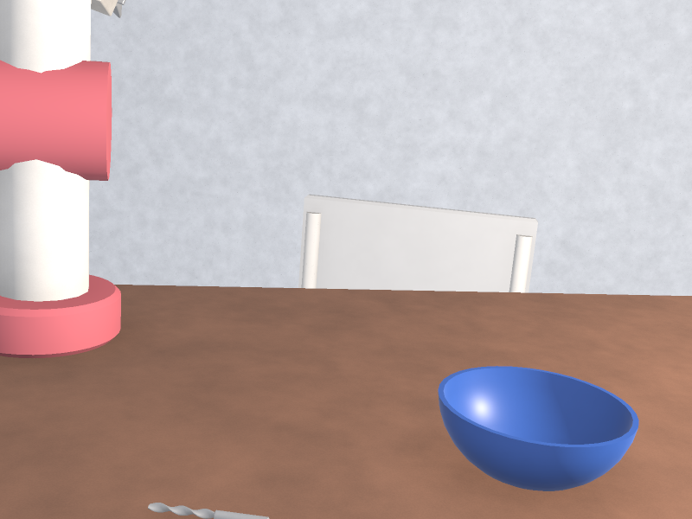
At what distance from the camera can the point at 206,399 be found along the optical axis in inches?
19.63

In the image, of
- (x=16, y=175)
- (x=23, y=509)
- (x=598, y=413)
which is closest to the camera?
(x=23, y=509)

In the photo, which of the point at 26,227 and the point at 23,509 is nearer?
the point at 23,509

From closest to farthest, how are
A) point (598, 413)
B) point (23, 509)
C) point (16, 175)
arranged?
point (23, 509) < point (598, 413) < point (16, 175)

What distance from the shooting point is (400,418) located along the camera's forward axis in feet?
1.619

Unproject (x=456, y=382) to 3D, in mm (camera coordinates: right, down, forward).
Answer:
(64, 72, 461)

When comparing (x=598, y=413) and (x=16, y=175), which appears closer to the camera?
(x=598, y=413)

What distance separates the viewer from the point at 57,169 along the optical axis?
0.537 metres

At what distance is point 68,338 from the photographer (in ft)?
1.790

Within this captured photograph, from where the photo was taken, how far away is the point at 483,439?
39.4 cm

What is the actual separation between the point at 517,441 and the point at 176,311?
0.366 metres

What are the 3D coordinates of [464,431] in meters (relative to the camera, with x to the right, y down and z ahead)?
(0.060, 0.088, 0.403)

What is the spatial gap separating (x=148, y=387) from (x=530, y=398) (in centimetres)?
24.1

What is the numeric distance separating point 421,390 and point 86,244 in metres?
0.262

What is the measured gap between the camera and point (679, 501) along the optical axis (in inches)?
16.47

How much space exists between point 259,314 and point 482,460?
12.41 inches

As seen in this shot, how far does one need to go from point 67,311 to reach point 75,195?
8.1cm

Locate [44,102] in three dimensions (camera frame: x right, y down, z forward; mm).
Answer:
(-197, -102, 516)

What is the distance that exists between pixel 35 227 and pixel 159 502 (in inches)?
9.90

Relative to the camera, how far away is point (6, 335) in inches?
20.99

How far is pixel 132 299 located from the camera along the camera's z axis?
691mm

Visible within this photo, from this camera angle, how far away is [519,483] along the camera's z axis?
0.401 metres
